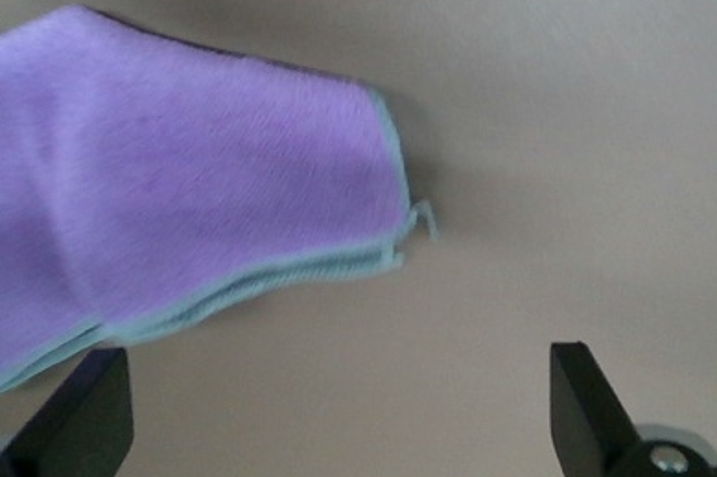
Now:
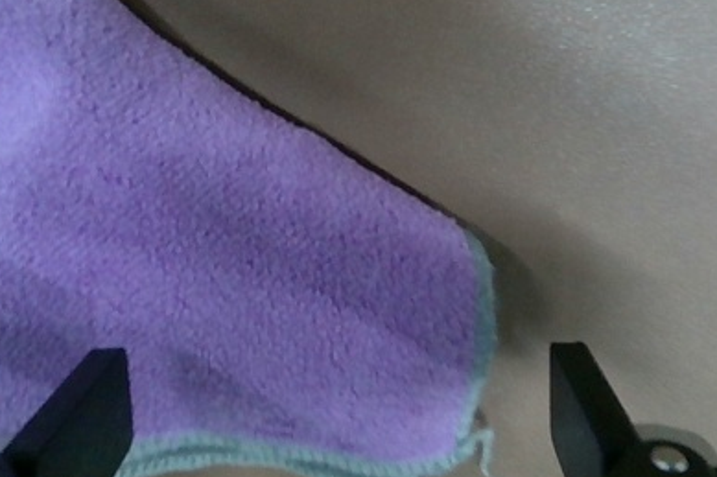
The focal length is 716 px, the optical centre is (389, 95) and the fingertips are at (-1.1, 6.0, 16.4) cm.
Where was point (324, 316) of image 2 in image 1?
[293, 160]
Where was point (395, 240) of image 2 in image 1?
[319, 102]
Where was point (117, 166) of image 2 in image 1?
[146, 110]
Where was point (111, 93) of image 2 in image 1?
[128, 70]
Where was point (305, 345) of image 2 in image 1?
[288, 182]
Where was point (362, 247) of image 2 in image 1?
[301, 112]
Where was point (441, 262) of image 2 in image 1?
[351, 104]
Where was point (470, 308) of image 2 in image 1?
[378, 127]
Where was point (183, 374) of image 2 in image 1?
[227, 226]
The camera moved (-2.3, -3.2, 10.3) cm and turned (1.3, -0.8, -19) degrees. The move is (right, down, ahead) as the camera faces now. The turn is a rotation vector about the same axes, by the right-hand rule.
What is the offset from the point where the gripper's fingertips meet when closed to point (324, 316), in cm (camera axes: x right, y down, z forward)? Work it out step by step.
Match in image 1: (293, 160)
Lens distortion: small
Corrected for the turn = (293, 160) rotated by (-1.3, 0.8, 19) degrees = (284, 143)
Disparity in y = 143 − 316 = -173 px
Pixels from centre = 143 − 95 = 48 px
Depth = (focal length × move down − pixels from centre × move ahead) / disparity = (716 × (-3.2) − 48 × 10.3) / (-173) = (-2291.2 − 494.4) / (-173) = -2785.6 / (-173) = 16.1 cm
Right of the camera = (x − centre x) × depth / focal length = (324 − 389) × 16.1 / 716 = -1.5 cm
Down from the camera = (y − centre y) × depth / focal length = (316 − 95) × 16.1 / 716 = 5.0 cm
Offset = (right, down, depth) − fingertips = (-1.5, 5.0, 16.1) − (-1.1, 6.0, 16.4) = (-0.4, -1.0, -0.3) cm
Between the fingers? yes
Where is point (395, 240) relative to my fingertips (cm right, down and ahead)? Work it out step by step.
Match in image 1: (319, 102)
Lens distortion: small
Corrected for the turn = (319, 102) rotated by (-1.3, 0.8, 19) degrees = (328, 96)
Disparity in y = 96 − 240 = -144 px
Pixels from centre = 96 − 95 = 1 px
Depth = (focal length × move down − pixels from centre × move ahead) / disparity = (716 × (-3.2) − 1 × 10.3) / (-144) = (-2291.2 − 10.3) / (-144) = -2301.5 / (-144) = 16.0 cm
Right of the camera = (x − centre x) × depth / focal length = (395 − 389) × 16.0 / 716 = 0.1 cm
Down from the camera = (y − centre y) × depth / focal length = (240 − 95) × 16.0 / 716 = 3.2 cm
Offset = (right, down, depth) − fingertips = (0.1, 3.2, 16.0) − (-1.1, 6.0, 16.4) = (1.2, -2.8, -0.4) cm
Between the fingers? no
